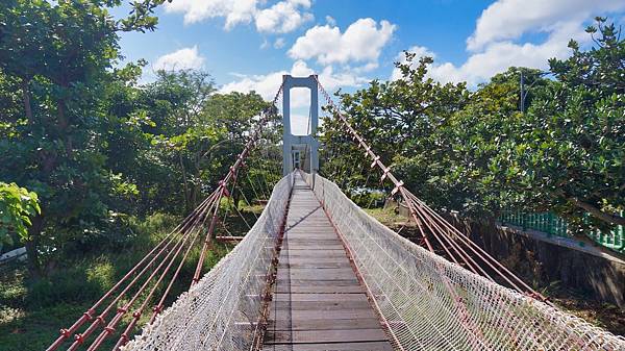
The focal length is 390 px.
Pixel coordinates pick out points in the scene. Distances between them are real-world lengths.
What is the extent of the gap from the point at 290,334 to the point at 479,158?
2.40 metres

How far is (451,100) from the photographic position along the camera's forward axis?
19.8 ft

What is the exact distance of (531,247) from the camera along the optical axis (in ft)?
16.5

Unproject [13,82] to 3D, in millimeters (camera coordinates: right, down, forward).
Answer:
(-3359, -1040, 4391)

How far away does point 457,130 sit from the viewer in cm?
389

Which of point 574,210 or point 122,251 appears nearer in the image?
point 574,210

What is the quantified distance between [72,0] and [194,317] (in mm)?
4384

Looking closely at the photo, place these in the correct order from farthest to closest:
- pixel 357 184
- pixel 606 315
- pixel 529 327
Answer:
pixel 357 184 > pixel 606 315 > pixel 529 327

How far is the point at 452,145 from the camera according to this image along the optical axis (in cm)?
405

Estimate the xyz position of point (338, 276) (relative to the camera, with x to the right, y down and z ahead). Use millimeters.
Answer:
(184, 727, 2818)

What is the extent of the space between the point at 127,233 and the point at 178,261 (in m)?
0.81

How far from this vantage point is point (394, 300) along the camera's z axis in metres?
2.04

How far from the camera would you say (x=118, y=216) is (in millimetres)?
4980

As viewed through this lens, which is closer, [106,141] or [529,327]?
[529,327]

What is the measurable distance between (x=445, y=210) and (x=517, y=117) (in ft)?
7.18

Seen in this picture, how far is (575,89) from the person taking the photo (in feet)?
9.30

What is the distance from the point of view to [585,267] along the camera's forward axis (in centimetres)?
409

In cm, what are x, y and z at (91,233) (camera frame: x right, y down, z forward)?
(-267, 70, 473)

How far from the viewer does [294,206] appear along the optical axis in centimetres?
643

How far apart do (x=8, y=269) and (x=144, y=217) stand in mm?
2266

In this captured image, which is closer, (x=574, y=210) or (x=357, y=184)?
(x=574, y=210)

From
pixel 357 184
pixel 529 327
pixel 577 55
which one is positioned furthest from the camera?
pixel 357 184

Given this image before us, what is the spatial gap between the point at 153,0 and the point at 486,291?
4.62m
